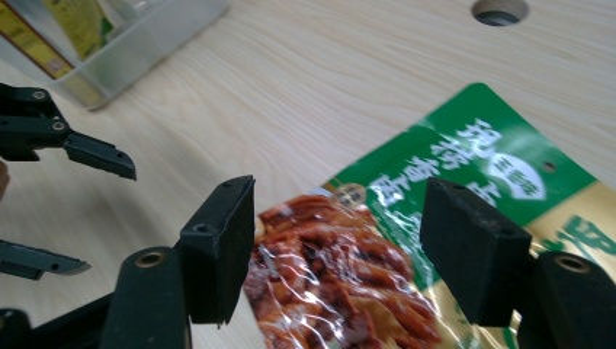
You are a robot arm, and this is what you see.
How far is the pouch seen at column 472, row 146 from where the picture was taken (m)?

0.226

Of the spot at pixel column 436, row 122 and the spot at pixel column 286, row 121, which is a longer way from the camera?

spot at pixel column 286, row 121

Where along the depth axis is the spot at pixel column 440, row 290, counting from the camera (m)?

0.184

